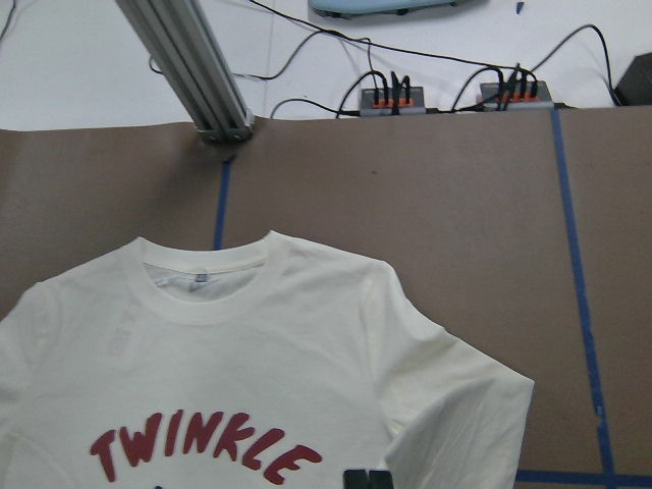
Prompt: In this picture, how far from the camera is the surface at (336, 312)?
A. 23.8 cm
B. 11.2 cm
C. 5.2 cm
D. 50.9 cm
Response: D

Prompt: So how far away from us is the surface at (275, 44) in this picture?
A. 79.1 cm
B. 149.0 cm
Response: A

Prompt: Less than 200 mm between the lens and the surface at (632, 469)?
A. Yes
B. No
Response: B

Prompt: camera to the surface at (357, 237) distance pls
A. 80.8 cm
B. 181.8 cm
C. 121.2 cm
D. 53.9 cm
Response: D

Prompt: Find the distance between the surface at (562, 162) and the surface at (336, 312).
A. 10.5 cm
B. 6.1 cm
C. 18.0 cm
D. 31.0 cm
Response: D

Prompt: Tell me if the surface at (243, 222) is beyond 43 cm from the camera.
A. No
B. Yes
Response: B

